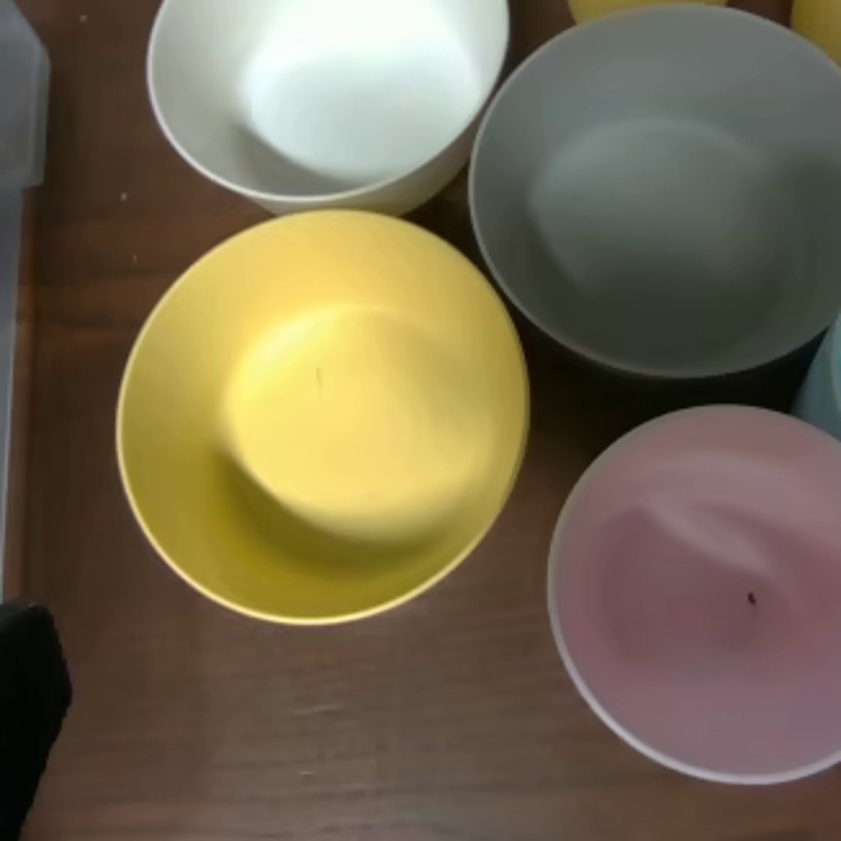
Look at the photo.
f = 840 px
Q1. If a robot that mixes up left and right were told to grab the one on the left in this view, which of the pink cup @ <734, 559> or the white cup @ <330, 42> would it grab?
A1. The pink cup

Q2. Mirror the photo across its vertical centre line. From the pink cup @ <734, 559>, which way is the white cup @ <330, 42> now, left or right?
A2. Right

